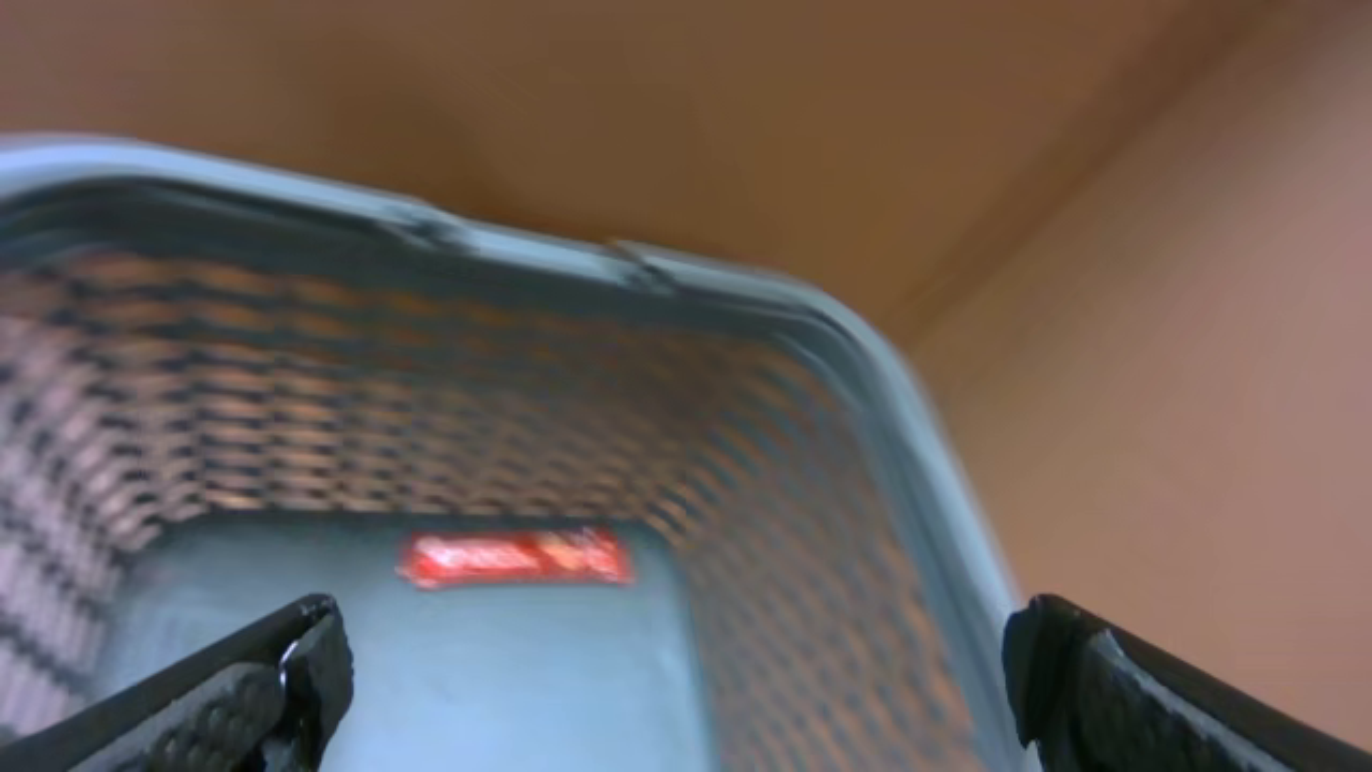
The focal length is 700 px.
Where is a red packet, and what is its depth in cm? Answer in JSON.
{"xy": [560, 556], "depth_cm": 50.4}
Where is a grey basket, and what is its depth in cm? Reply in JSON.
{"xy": [307, 350], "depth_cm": 33.0}
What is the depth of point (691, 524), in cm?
51.5
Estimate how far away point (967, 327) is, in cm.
63.5
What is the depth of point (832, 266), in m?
0.55
